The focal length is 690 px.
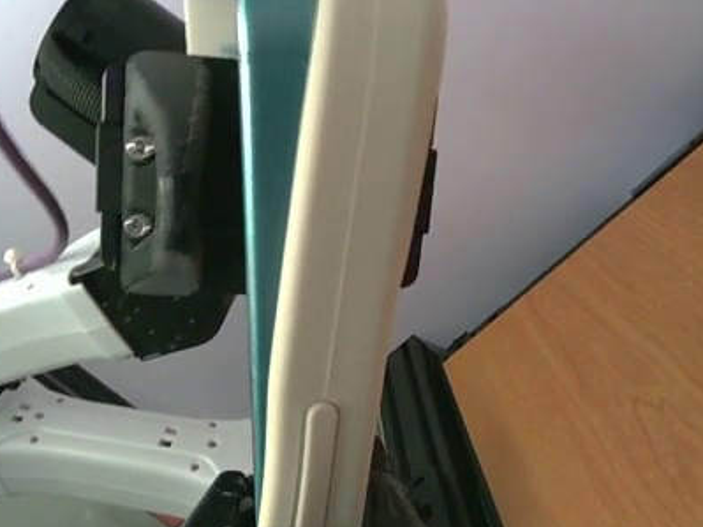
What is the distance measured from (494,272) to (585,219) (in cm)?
10.3

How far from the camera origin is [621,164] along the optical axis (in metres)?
0.68

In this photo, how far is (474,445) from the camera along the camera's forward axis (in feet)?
1.79

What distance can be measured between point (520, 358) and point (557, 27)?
0.30 metres

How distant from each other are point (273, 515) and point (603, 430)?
0.43 meters

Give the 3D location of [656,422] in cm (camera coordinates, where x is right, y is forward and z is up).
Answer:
(18.6, 43.5, -9.7)

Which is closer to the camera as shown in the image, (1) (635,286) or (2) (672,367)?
(2) (672,367)

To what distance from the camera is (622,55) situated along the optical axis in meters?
0.64

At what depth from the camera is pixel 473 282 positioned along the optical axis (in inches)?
28.52

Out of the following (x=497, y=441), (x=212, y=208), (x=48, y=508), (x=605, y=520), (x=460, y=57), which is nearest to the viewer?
(x=212, y=208)

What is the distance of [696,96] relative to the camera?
66.0 cm

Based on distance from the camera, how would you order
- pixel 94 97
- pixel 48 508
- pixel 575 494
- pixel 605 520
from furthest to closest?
1. pixel 48 508
2. pixel 575 494
3. pixel 605 520
4. pixel 94 97

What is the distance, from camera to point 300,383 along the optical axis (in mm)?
70

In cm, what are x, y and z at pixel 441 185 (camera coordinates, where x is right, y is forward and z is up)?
(8.7, 68.4, 7.6)

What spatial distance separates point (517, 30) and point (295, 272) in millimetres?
620

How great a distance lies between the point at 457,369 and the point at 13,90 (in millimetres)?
480

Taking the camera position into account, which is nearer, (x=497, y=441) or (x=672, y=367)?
(x=672, y=367)

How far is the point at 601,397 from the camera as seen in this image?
48.2 cm

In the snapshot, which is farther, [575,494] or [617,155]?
[617,155]

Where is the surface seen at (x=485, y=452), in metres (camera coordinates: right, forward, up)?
(0.101, 0.531, -0.143)

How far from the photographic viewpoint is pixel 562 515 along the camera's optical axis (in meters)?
0.44

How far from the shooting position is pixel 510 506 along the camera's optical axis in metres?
0.47

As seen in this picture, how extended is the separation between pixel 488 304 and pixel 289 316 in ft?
2.24
